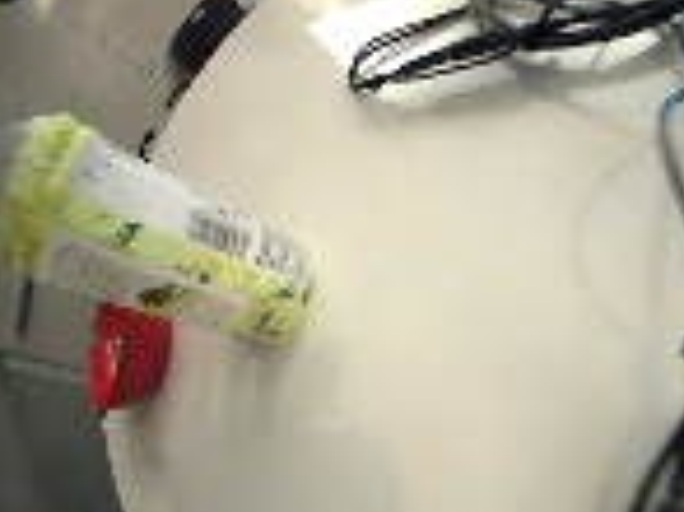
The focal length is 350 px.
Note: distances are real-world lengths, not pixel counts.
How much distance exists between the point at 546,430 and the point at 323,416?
0.109 m

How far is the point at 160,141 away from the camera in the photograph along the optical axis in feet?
2.214

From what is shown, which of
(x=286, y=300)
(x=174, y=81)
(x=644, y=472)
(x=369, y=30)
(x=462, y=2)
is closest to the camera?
(x=644, y=472)

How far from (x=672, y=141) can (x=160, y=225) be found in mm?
212

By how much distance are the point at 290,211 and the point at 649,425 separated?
0.784ft

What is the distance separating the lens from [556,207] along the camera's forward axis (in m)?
0.128

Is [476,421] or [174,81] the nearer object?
[476,421]

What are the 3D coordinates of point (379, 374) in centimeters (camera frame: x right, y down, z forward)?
(1.5, 5.4, 15.5)

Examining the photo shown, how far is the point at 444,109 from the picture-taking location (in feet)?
0.645

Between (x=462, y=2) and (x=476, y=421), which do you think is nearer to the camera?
(x=476, y=421)

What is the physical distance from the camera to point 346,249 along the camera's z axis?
20.1cm

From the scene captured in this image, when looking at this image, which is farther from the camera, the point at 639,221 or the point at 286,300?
the point at 286,300

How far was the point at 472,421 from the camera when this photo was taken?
11.7 centimetres

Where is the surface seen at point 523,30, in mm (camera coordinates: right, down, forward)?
(83, -120, 148)

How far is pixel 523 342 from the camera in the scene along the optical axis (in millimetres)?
116

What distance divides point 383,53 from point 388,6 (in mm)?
92

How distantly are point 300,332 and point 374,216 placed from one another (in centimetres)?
7.7

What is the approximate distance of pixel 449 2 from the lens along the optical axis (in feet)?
0.812

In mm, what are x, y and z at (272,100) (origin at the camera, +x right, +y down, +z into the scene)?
(-80, -165, 374)

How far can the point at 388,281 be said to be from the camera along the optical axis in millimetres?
172

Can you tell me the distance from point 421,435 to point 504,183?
0.118m

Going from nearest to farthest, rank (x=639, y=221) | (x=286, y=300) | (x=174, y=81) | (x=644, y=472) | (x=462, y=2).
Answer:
1. (x=644, y=472)
2. (x=639, y=221)
3. (x=286, y=300)
4. (x=462, y=2)
5. (x=174, y=81)

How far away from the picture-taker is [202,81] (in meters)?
0.686
